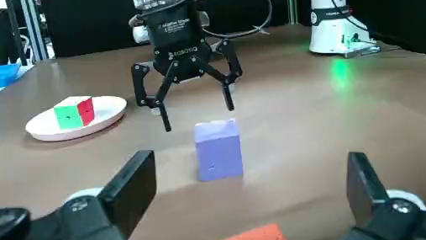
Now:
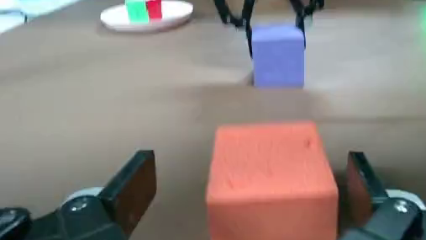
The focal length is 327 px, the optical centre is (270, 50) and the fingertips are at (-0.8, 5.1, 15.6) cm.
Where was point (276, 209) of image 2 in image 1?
out of view
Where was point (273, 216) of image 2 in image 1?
out of view
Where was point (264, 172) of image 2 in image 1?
out of view
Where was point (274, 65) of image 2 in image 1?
[216, 161]
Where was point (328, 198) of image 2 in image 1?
out of view
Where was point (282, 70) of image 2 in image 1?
[224, 163]
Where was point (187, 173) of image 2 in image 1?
out of view
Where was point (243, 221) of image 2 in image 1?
out of view
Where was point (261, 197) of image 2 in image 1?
out of view
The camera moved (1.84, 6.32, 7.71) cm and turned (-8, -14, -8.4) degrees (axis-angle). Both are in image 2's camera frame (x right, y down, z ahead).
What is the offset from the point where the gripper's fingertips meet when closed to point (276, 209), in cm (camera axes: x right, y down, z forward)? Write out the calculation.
In image 1: out of view, so can't triangulate
Depth: about 15.2 cm
Right of the camera = (x - centre x) * depth / focal length = (276 - 270) * 15.2 / 327 = 0.3 cm
Down from the camera = (y - centre y) * depth / focal length = (209 - 50) * 15.2 / 327 = 7.4 cm
Offset = (right, down, depth) - fingertips = (0.3, 7.4, 15.2) - (-0.8, 5.1, 15.6) = (1.1, 2.3, -0.4) cm
Is that point where the fingertips would close? no
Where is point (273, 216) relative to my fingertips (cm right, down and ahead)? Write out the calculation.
In image 1: out of view, so can't triangulate
Depth: about 15.4 cm
Right of the camera = (x - centre x) * depth / focal length = (273 - 270) * 15.4 / 327 = 0.1 cm
Down from the camera = (y - centre y) * depth / focal length = (216 - 50) * 15.4 / 327 = 7.8 cm
Offset = (right, down, depth) - fingertips = (0.1, 7.8, 15.4) - (-0.8, 5.1, 15.6) = (0.9, 2.7, -0.2) cm
Is that point where the fingertips would close? no
